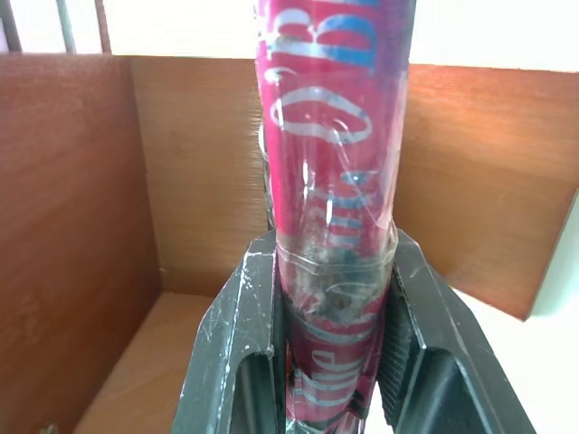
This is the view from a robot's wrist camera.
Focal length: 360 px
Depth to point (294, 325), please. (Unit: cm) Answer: 7
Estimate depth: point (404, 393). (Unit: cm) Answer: 6
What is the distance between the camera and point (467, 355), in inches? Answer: 2
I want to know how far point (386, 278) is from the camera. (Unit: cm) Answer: 6
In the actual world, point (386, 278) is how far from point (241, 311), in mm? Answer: 27
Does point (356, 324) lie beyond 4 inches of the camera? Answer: No.
